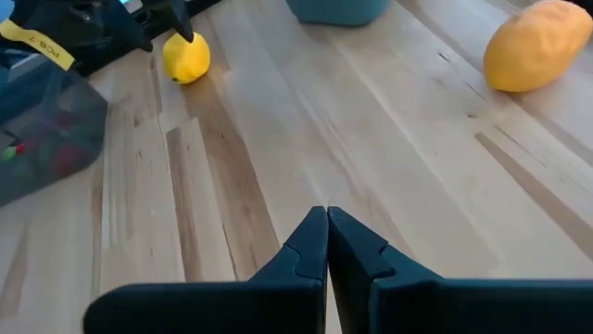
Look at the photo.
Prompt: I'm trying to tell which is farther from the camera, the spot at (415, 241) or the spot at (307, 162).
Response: spot at (307, 162)

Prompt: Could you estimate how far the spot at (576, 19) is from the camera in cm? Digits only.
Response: 20.4

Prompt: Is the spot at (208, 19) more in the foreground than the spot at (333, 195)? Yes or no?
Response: no

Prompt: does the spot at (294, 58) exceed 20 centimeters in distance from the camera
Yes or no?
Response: yes

